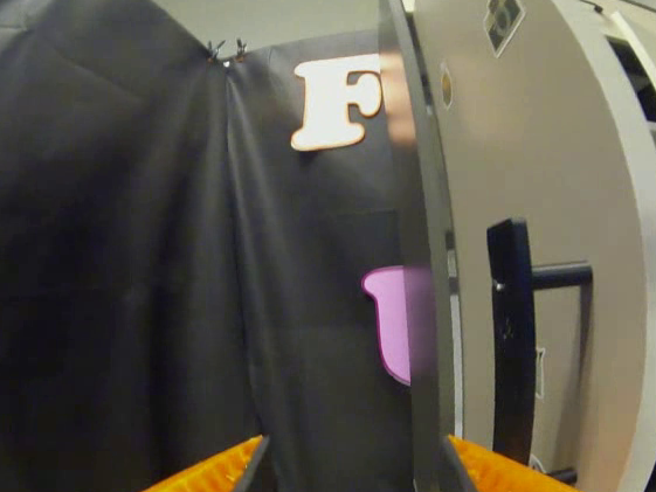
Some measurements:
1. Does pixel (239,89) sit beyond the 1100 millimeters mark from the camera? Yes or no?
no
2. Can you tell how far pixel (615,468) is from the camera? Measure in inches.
Roughly 2.8 inches.
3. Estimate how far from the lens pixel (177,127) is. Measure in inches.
It's about 26.1 inches away.
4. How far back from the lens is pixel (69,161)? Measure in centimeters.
The camera is 38.7 centimeters from pixel (69,161).
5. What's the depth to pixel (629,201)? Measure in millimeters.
Approximately 80 millimeters.
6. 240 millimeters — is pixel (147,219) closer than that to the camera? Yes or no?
no
